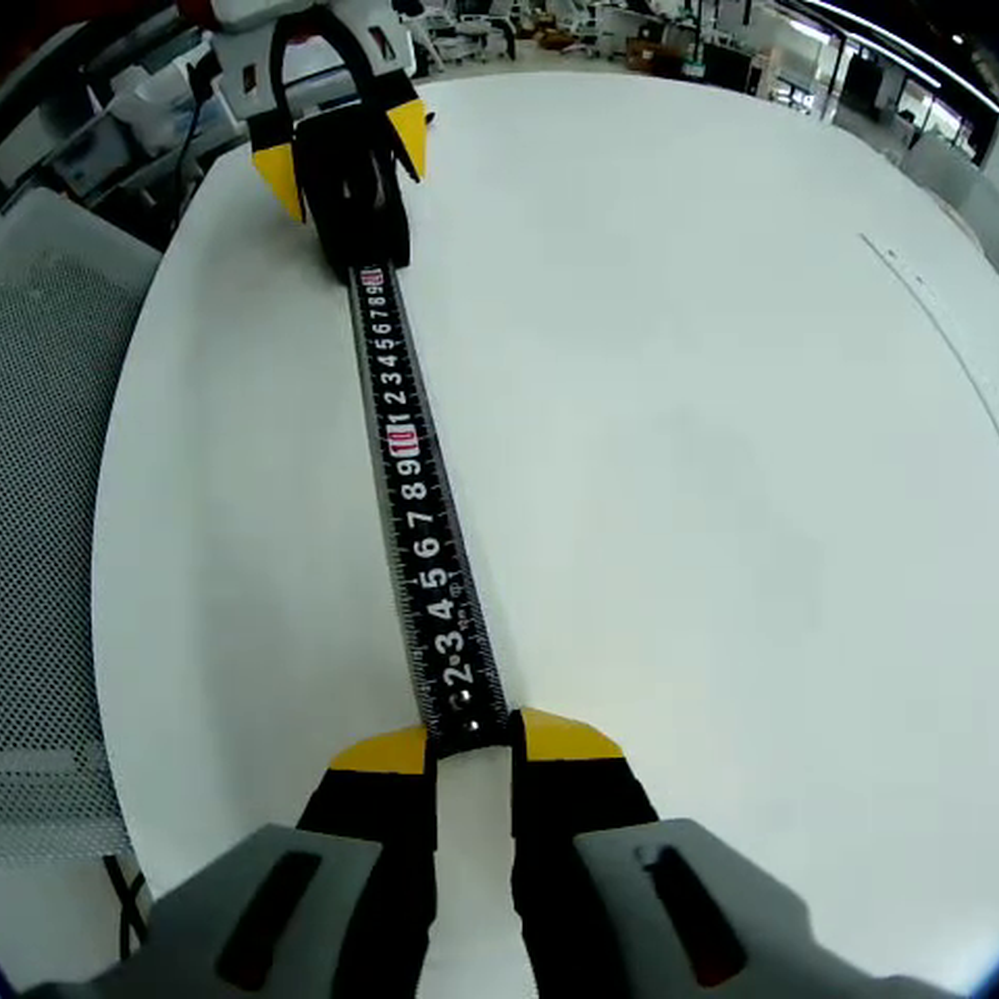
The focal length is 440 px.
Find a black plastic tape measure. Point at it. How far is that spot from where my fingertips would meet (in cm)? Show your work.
Where the fingertips would meet: at (492, 716), depth ≈ 12.5 cm
Black plastic tape measure: at (456, 681), depth ≈ 11.8 cm
Forward = object depth - fingertip depth = 11.8 - 12.5 = -0.7 cm
Right of the fingertips ≈ -1.0 cm
Down from the fingertips ≈ -1.5 cm
Total distance = sqrt(forward^2 + right^2 + down^2) = sqrt((-0.7)^2 + (-1.0)^2 + (-1.5)^2) = 1.9 cm
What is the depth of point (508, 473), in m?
0.154
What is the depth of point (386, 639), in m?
0.138
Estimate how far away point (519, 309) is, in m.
0.181
